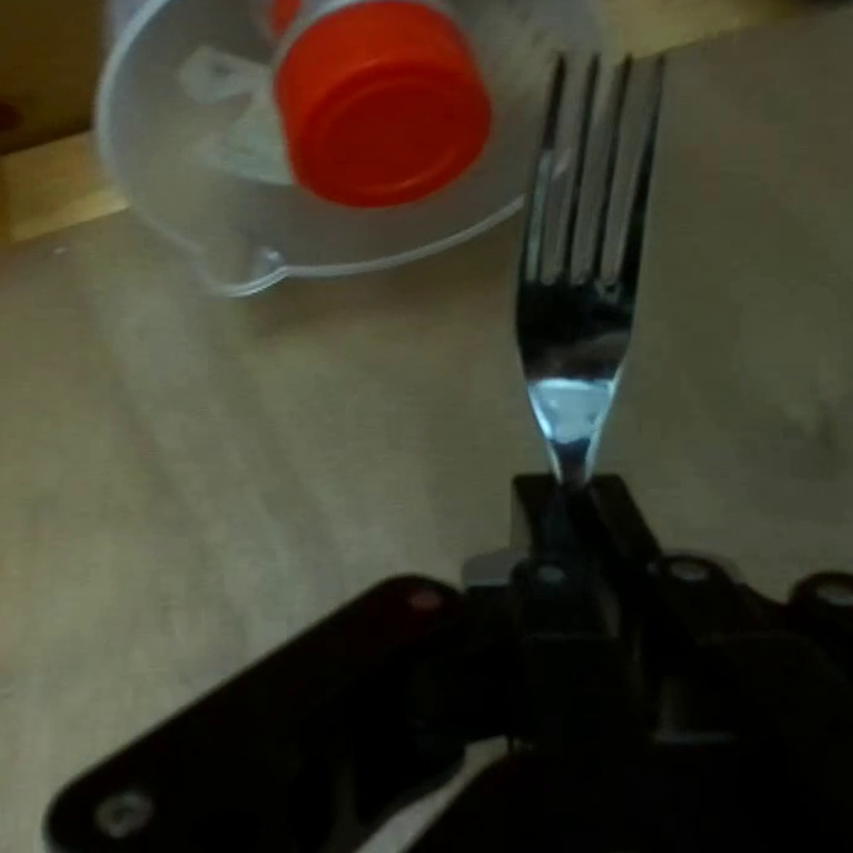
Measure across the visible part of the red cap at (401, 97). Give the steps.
Physical span ≈ 4.9 cm
Endpoints: (284, 127), (479, 79)
Span in pixels = sqrt((479 - 284)^2 + (127 - 79)^2) = 201 px
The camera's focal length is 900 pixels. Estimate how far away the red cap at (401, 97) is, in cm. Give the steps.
Depth = focal length * physical span / span in pixels = 900 * 4.9 / 201 = 21.9 cm
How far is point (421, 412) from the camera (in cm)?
31.3
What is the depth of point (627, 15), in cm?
36.2
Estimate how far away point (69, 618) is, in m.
0.307
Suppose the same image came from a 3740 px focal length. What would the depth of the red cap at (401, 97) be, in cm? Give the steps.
Depth = focal length * physical span / span in pixels = 3740 * 4.9 / 201 = 91.2 cm
